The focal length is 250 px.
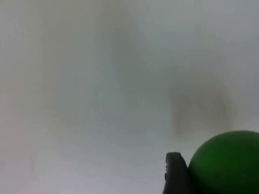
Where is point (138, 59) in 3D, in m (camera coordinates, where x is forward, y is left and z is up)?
(0.145, -0.004, 0.025)

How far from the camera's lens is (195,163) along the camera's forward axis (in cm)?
10.2

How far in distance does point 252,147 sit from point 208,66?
6.4 centimetres

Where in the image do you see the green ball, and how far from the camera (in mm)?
[227,162], 93 mm

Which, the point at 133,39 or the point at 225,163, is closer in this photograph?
the point at 225,163

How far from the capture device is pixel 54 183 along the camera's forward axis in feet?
0.54

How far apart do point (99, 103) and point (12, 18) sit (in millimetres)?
67

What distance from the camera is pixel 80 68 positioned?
0.15m

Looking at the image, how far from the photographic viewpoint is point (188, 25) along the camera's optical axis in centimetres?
13.9

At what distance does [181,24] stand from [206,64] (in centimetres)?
2.7

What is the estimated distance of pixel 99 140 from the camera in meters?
0.16

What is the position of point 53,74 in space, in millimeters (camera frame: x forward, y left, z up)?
(147, 46, 16)

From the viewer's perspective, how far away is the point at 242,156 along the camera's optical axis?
9.3cm

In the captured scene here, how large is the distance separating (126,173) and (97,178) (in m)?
0.02

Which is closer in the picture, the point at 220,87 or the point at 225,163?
the point at 225,163

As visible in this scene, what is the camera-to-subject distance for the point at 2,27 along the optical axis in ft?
0.46

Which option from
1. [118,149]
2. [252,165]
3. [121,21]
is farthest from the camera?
[118,149]

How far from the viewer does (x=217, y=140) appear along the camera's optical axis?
10.3 centimetres
